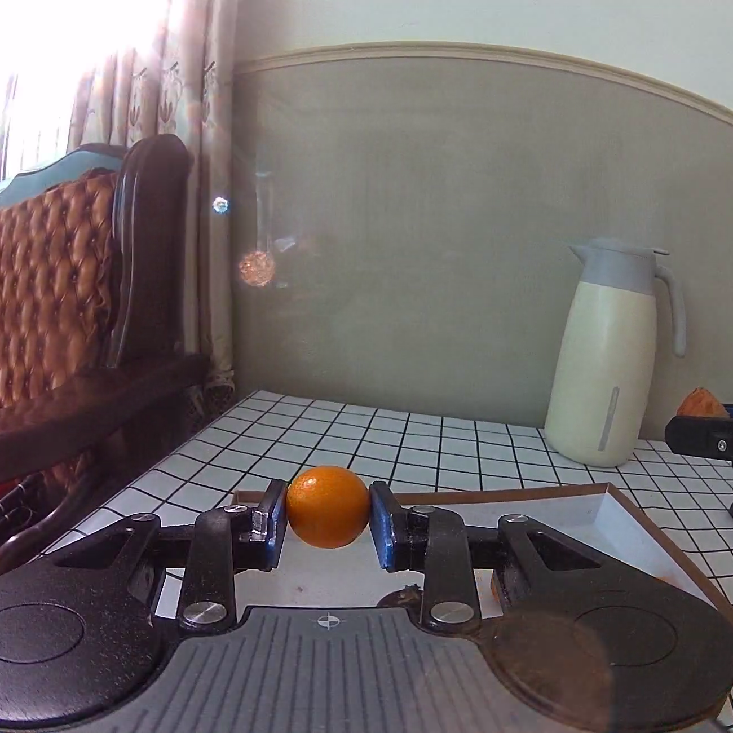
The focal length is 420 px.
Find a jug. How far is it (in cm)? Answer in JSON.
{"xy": [606, 362], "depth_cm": 40.5}
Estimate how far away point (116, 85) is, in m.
0.518
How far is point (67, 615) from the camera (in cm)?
5.2
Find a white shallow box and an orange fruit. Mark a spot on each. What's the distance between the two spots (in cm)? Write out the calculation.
White shallow box: pixel (597, 515), depth ≈ 32.6 cm
Orange fruit: pixel (327, 502), depth ≈ 13.3 cm
Gap in the image plane ≈ 26.5 cm
Depth gap = 32.6 − 13.3 = 19.3 cm
Straight-line distance = √(gap in the image plane² + depth gap²) = √(26.5² + 19.3²) = 32.8 cm
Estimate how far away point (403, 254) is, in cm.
57.5
